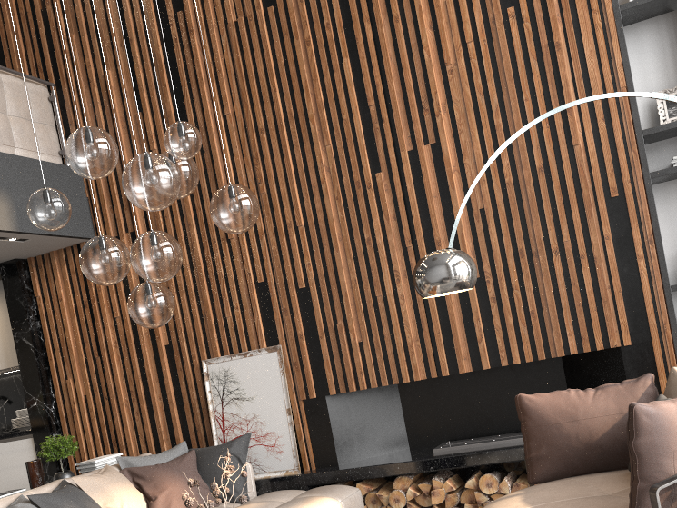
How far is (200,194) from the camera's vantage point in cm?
644

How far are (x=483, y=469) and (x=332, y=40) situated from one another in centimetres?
334

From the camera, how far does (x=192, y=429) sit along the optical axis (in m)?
6.38

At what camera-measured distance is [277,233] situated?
6.16 m

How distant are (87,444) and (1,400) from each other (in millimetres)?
1604

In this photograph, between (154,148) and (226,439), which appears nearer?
(226,439)

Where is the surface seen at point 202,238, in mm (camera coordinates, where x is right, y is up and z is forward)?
(-1085, 116, 6400)

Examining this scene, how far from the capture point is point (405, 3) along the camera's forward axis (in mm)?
5830

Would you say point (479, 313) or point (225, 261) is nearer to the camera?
point (479, 313)

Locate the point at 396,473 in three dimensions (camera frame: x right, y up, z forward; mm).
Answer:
(416, -1561, 5522)

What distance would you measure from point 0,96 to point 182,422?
2.89 meters

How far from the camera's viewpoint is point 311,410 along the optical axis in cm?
601

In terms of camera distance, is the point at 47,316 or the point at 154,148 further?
the point at 47,316

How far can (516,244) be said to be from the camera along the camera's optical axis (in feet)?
17.9

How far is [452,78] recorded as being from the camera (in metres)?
5.67

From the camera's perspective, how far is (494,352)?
5478 millimetres

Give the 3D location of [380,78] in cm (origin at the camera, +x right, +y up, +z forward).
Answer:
(29, 122, 586)

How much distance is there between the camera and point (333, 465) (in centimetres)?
592

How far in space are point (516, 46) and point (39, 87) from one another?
3.87 meters

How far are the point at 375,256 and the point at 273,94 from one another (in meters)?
1.46

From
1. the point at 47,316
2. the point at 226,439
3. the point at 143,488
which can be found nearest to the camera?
the point at 143,488

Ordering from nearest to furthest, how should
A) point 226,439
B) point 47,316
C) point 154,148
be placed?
point 226,439 < point 154,148 < point 47,316

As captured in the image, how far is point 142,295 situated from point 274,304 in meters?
2.23
